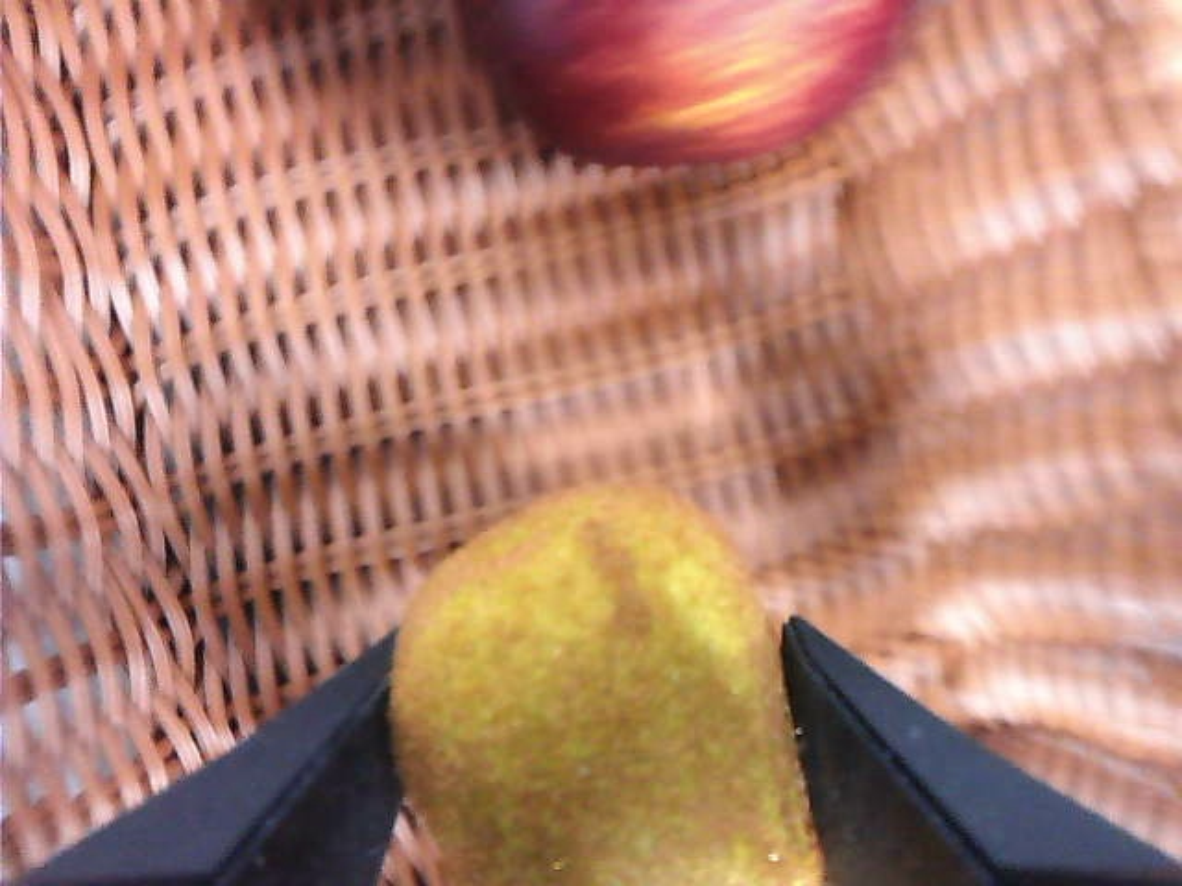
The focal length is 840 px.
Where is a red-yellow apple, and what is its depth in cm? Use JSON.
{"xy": [684, 76], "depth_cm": 11.2}
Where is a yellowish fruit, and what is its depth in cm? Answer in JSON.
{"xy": [601, 702], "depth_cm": 9.9}
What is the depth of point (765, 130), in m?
0.122
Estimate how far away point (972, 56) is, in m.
0.122
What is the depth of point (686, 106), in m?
0.116
